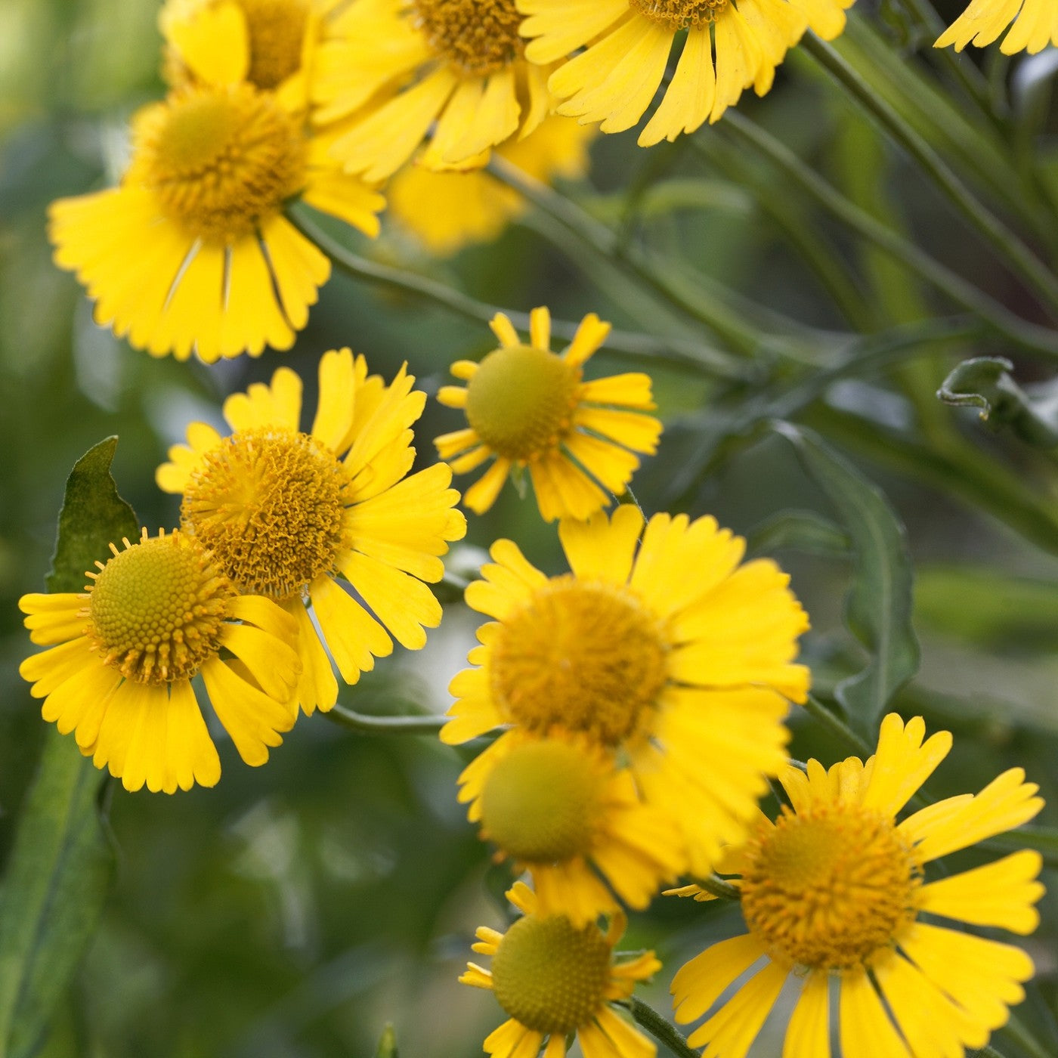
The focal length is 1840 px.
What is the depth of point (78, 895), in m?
0.251
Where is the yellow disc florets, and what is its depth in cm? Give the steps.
Pixel: (830, 886)
Edge pixels: (744, 914), (915, 859)
Size in pixels = √((915 − 744)² + (914 − 859)²) = 180 px
Real size ≈ 2.0 cm
Depth = focal length × real size ÷ size in pixels = 1840 × 2.0 ÷ 180 = 20.4 cm
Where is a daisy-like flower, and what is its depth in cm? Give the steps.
Pixel: (645, 661)
Edge pixels: (476, 582), (787, 734)
Size in pixels = √((787 − 476)² + (734 − 582)²) = 346 px
Real size ≈ 3.8 cm
Depth = focal length × real size ÷ size in pixels = 1840 × 3.8 ÷ 346 = 20.2 cm
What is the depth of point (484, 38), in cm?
25.7
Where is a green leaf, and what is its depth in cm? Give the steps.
Pixel: (870, 579)
Edge pixels: (819, 437), (872, 733)
Size in pixels = √((872 − 819)² + (733 − 437)²) = 301 px
Real size ≈ 4.1 cm
Depth = focal length × real size ÷ size in pixels = 1840 × 4.1 ÷ 301 = 25.1 cm
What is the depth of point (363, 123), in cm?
26.5
